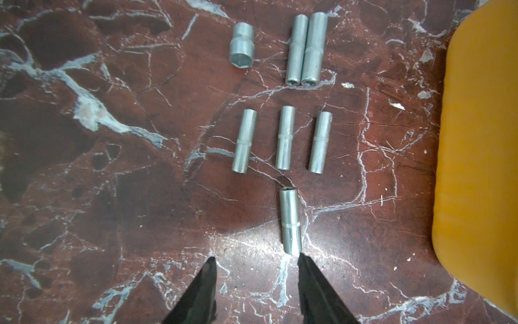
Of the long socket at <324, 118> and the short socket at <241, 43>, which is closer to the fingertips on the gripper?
the long socket
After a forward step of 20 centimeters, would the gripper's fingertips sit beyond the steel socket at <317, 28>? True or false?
true
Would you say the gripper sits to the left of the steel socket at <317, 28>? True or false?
true
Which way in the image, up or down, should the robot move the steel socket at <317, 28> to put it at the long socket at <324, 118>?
down
